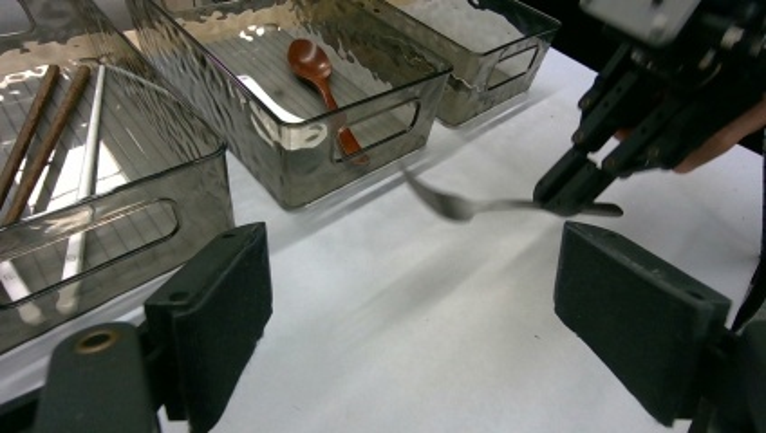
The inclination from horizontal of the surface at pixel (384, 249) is 0 degrees.
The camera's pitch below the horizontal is 48 degrees.
